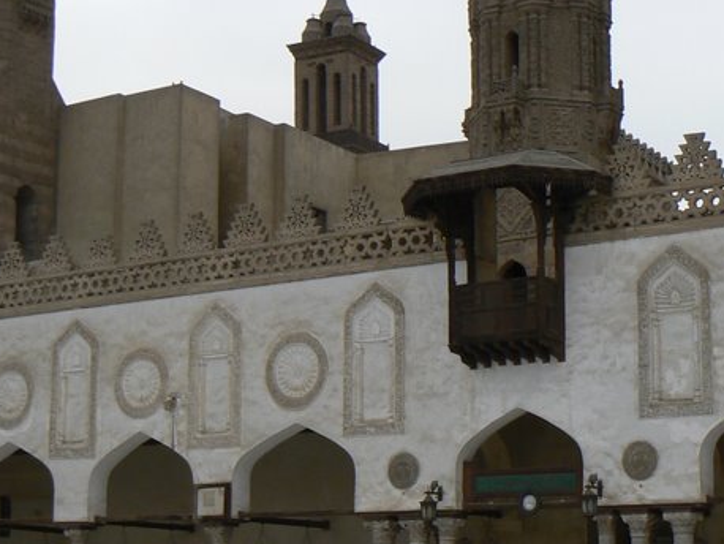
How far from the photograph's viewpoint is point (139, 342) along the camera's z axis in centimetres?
2443

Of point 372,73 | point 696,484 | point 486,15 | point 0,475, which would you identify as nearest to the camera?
point 696,484

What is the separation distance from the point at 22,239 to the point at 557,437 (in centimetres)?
1113

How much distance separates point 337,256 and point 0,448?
6599 millimetres

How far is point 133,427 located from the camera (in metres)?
24.3

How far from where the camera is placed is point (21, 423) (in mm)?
25546

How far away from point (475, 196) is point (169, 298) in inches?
219

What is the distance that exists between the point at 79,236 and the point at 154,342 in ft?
20.5

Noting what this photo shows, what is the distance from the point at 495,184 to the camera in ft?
66.3

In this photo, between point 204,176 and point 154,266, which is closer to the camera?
point 154,266

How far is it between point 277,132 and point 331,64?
1752cm

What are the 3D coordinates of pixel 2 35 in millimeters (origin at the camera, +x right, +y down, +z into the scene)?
(-6183, -4057, 29521)

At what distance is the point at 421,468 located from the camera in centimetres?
2156

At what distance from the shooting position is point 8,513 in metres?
29.0

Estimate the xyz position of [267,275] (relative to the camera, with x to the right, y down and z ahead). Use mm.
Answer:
(-1286, 56, 23355)

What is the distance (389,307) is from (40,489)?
9206 millimetres

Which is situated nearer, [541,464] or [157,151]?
[541,464]

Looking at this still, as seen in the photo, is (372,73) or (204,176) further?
(372,73)

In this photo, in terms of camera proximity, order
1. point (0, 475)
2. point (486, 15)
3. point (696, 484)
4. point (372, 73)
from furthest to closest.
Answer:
1. point (372, 73)
2. point (0, 475)
3. point (486, 15)
4. point (696, 484)

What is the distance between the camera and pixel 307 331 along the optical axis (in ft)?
74.7

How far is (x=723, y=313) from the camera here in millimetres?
19704

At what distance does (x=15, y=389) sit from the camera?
84.3ft

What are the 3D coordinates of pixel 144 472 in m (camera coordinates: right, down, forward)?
(-3.51, 3.23, 27.44)
